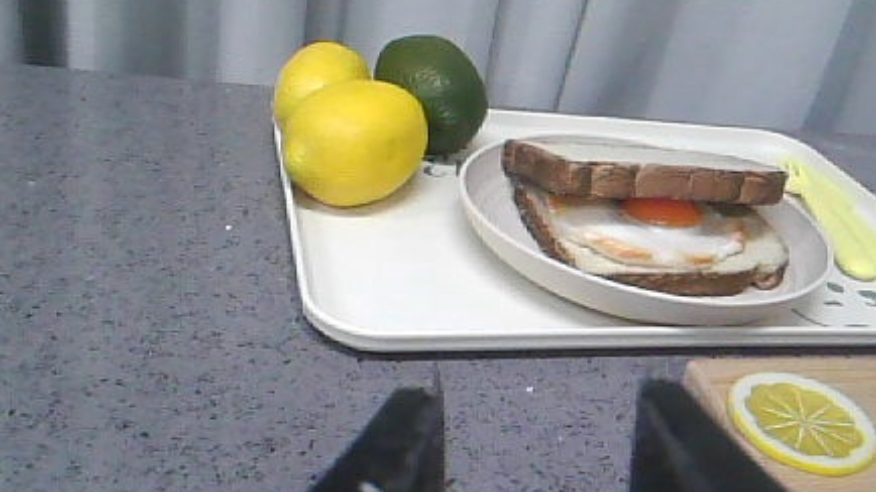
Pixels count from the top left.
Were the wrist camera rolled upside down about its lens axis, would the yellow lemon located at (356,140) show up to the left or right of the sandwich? Right
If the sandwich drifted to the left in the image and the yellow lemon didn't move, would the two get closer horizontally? Yes
